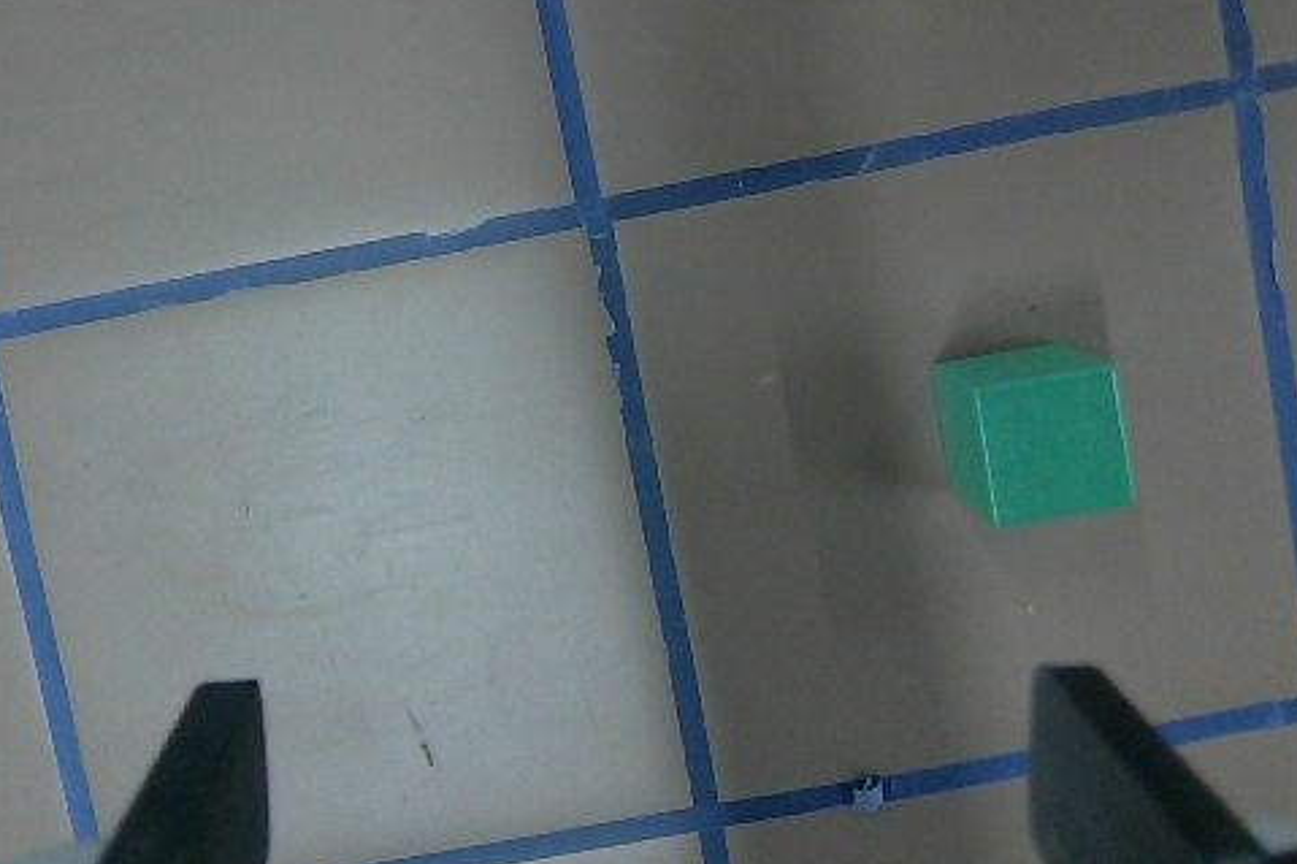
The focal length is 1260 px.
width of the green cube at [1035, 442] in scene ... 6.1 cm
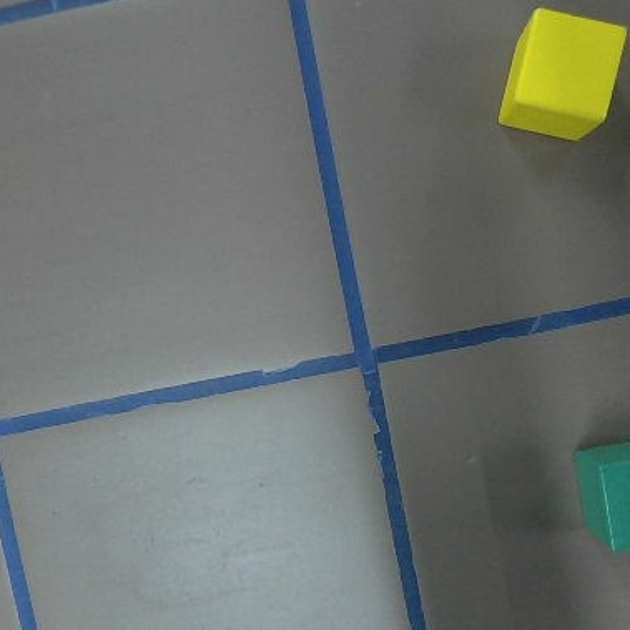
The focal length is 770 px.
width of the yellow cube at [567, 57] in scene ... 5.2 cm
